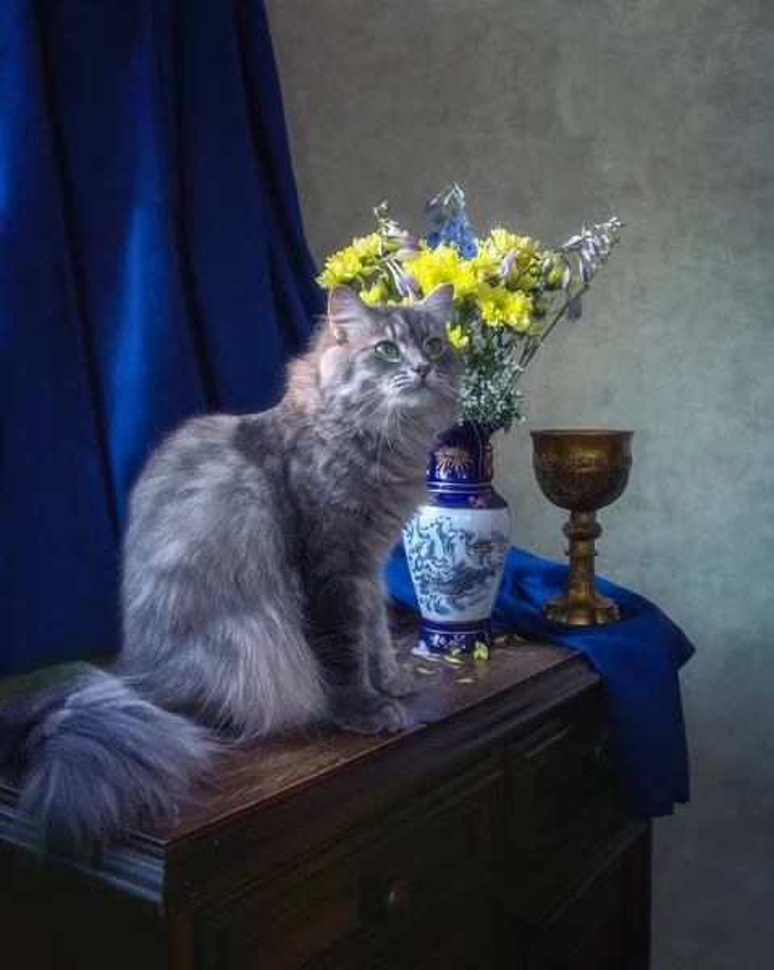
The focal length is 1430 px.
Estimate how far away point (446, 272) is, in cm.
124.2
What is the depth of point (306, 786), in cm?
100.1
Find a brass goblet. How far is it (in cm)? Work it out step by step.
Pixel: (584, 495)
Opposite edges: (580, 624), (582, 432)
Apparent size = sqrt((582 - 580)**2 + (624 - 432)**2) = 192 px
Real size ~ 18.6 cm
Depth = focal length * real size / apparent size = 1430 * 18.6 / 192 = 138.5 cm
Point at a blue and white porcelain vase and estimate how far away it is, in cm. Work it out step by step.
Pixel: (459, 542)
Opposite edges: (451, 649), (466, 421)
Apparent size = sqrt((466 - 451)**2 + (649 - 421)**2) = 228 px
Real size ~ 20.4 cm
Depth = focal length * real size / apparent size = 1430 * 20.4 / 228 = 127.9 cm
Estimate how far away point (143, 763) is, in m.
0.975
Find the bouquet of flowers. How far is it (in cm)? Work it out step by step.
Pixel: (483, 291)
Opposite edges: (335, 253), (577, 317)
Apparent size = sqrt((577 - 335)**2 + (317 - 253)**2) = 250 px
Real size ~ 22.6 cm
Depth = focal length * real size / apparent size = 1430 * 22.6 / 250 = 129.3 cm
